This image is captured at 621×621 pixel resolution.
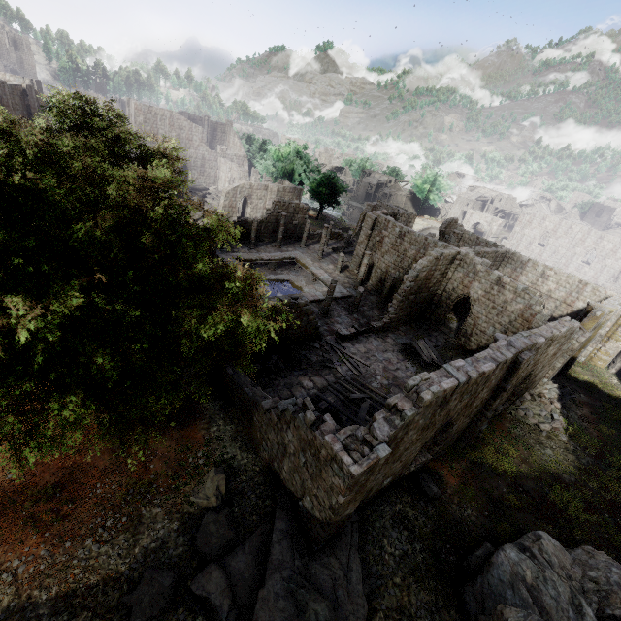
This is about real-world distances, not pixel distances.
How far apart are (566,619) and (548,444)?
1060 cm

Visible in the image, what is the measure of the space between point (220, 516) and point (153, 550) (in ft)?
7.45

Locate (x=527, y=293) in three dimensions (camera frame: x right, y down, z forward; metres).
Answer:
(15.33, -1.20, 21.95)

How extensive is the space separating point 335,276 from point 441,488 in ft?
73.8

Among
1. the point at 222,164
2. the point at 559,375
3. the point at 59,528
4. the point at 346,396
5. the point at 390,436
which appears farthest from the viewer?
the point at 222,164

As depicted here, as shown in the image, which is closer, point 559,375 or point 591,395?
point 591,395

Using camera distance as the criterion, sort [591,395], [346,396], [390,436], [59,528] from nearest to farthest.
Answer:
[390,436] → [59,528] → [346,396] → [591,395]

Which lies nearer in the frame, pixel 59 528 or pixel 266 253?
pixel 59 528

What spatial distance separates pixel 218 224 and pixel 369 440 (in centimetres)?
759

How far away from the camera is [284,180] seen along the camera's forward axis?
5319 centimetres

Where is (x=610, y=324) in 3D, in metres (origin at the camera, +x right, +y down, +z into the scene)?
(24.59, 1.15, 25.42)

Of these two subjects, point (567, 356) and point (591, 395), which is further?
point (591, 395)

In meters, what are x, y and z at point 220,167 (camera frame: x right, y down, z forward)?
(-17.46, -27.84, 60.41)

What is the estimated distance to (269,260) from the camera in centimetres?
3266

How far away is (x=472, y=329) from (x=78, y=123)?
31.8m

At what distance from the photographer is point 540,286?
2927 centimetres

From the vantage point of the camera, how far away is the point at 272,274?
30.7m

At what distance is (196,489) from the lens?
12391 millimetres

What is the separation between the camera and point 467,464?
1563 centimetres

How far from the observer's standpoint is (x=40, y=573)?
9461mm

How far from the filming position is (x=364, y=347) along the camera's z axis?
22.9m

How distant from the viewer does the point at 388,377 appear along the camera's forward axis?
20516mm

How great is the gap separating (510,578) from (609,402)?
1979 cm
